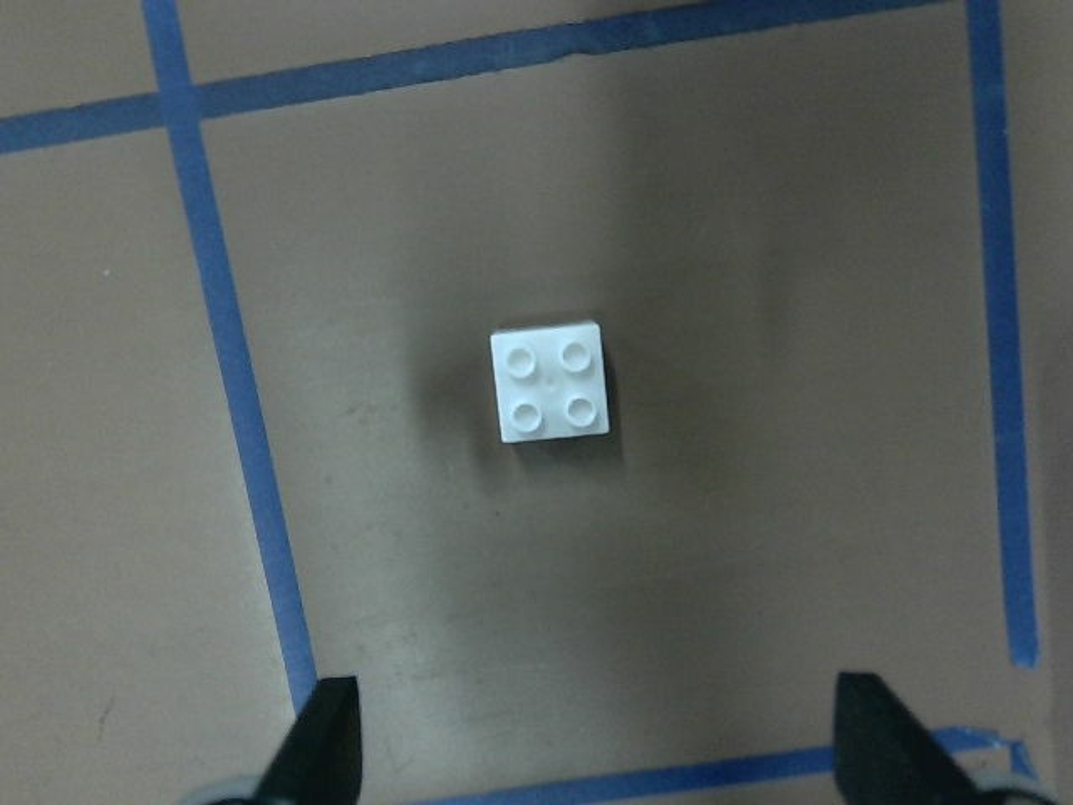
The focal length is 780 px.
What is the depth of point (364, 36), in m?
0.228
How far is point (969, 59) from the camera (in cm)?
22.8
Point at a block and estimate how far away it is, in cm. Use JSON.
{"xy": [552, 383], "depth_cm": 22.5}
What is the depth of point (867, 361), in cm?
24.2
